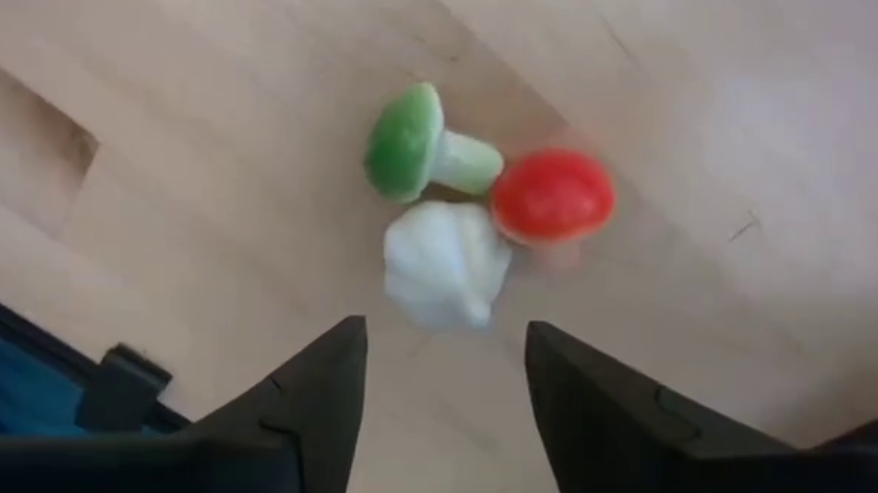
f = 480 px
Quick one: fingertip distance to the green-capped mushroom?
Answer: 44 mm
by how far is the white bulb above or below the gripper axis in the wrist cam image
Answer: 12 mm up
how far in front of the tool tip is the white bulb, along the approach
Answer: 15 mm
